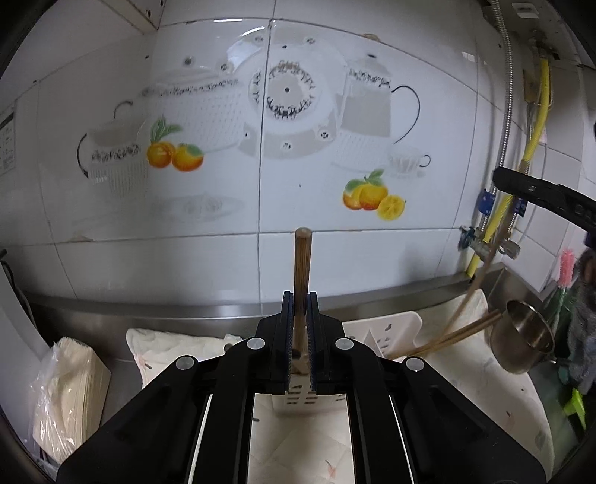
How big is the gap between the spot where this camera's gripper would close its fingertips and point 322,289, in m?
0.208

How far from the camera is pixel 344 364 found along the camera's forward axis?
0.235ft

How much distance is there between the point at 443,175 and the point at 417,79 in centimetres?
14.8

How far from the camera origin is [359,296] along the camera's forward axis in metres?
0.345

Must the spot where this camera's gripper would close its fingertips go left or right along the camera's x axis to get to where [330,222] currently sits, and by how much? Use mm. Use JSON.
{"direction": "right", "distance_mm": 38}

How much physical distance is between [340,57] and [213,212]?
0.737ft

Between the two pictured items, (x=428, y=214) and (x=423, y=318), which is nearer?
(x=428, y=214)

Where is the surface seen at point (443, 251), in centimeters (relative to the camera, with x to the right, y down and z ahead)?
(26.6, 2.1, 36.7)

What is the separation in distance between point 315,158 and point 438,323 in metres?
0.411

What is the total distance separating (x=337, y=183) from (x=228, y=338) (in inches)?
9.61

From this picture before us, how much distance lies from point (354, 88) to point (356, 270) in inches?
9.69

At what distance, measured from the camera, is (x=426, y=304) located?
387 mm

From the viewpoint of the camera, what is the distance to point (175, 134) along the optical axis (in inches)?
7.51

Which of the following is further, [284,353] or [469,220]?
[469,220]

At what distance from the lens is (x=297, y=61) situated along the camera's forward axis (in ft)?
0.601

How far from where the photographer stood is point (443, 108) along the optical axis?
236 millimetres

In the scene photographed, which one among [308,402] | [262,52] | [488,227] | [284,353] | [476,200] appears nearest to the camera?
[284,353]

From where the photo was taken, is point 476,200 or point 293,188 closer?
point 293,188

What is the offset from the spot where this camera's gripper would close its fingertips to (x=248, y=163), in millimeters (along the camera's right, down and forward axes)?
(-53, -116, 95)

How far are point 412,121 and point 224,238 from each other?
278 millimetres

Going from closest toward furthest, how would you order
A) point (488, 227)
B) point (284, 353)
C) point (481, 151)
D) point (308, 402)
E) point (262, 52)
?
point (284, 353) → point (262, 52) → point (308, 402) → point (481, 151) → point (488, 227)

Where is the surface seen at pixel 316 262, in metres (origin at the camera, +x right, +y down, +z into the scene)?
(0.021, 0.029, 0.306)

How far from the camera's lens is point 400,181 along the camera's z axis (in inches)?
10.89

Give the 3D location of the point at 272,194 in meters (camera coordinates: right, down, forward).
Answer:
(-0.030, -0.051, 0.249)

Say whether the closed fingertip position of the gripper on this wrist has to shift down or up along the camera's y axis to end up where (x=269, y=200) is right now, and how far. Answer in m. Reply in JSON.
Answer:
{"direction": "up", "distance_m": 0.080}

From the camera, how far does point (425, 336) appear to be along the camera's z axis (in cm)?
38.5

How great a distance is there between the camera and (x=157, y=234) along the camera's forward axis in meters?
0.235
